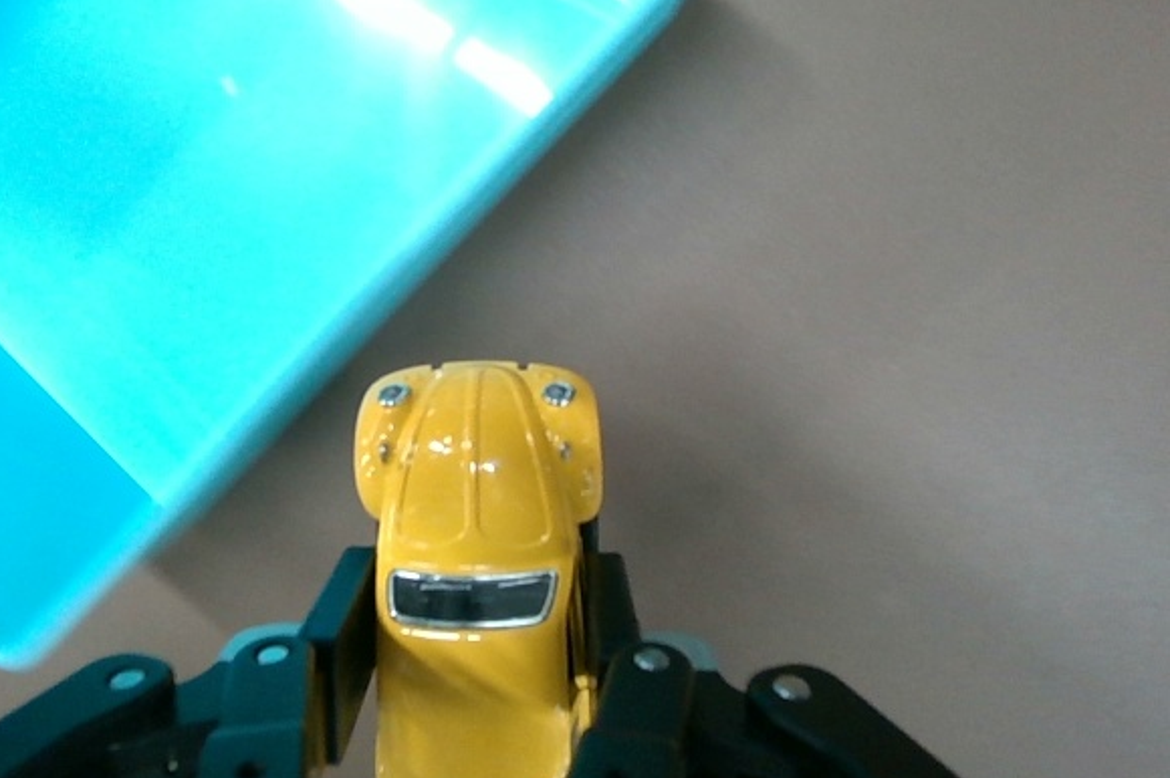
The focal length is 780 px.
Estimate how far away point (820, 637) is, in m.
0.312
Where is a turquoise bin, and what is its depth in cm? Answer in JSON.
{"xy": [212, 85], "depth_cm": 31.8}
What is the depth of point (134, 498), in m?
0.325
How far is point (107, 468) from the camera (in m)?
0.328
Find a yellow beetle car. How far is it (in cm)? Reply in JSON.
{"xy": [477, 454], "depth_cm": 14.3}
